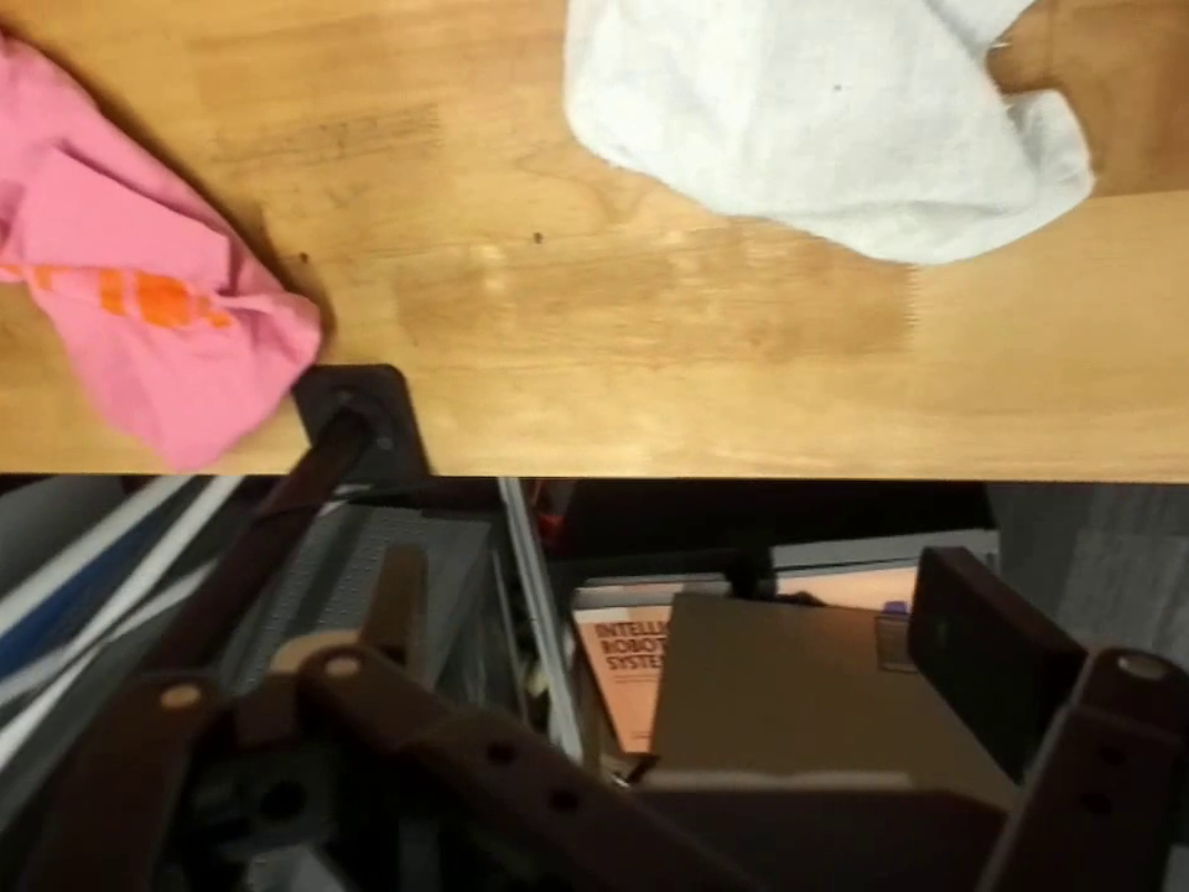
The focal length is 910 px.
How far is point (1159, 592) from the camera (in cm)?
150.4
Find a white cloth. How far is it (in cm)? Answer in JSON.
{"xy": [814, 109], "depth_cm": 36.7}
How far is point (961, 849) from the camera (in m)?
0.087
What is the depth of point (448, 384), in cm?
53.7
